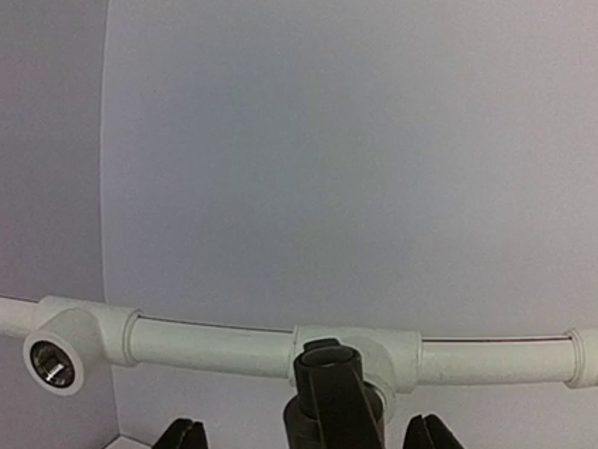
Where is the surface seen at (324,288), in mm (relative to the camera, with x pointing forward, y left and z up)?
(604, -32, -80)

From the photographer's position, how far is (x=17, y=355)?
0.552 meters

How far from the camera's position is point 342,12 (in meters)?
0.548

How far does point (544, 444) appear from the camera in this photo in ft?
1.774

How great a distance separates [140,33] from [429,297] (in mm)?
532

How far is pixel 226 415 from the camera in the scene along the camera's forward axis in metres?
0.681

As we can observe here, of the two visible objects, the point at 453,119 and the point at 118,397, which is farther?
the point at 118,397

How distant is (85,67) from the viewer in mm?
626

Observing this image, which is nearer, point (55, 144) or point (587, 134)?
point (587, 134)

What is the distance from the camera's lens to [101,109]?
67.2cm

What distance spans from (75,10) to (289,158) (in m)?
0.370

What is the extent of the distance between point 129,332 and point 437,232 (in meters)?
0.401

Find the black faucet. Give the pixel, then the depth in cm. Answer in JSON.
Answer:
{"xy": [341, 427], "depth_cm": 10.0}

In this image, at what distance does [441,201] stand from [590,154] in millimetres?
186

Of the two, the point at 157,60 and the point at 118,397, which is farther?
the point at 118,397

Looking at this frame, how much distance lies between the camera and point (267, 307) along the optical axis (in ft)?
2.073

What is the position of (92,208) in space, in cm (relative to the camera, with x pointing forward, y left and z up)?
(68.1, 30.8, 2.1)

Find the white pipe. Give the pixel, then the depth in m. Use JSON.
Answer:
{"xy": [212, 346], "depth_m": 0.239}

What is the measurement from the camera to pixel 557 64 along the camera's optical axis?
0.480 m
